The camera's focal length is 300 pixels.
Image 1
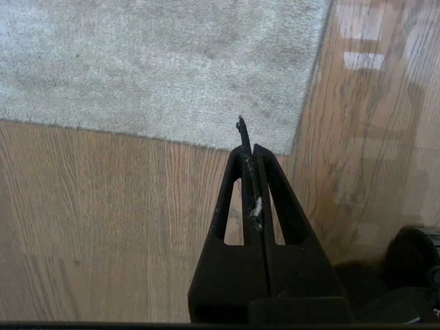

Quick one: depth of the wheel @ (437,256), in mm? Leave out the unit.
424
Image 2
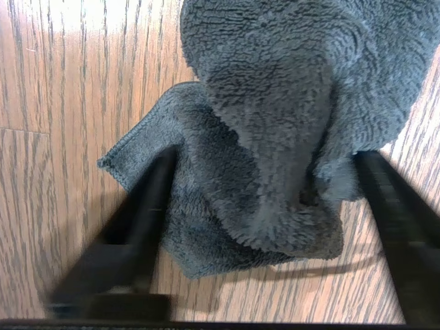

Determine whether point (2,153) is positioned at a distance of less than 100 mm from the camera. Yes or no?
no
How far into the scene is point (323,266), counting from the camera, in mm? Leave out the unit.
188
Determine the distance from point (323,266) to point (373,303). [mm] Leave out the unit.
50
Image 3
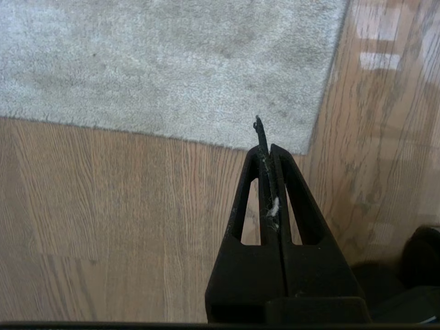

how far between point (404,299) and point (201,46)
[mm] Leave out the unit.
425
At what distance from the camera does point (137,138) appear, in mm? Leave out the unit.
497
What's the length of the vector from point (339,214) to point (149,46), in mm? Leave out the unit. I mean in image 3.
416
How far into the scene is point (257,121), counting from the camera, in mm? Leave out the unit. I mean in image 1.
443
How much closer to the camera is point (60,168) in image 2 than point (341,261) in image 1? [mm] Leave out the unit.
386
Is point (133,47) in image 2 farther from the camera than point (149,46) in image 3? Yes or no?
no
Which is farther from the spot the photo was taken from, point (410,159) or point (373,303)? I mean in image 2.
point (373,303)
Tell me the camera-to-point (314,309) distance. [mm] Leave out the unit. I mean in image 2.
200
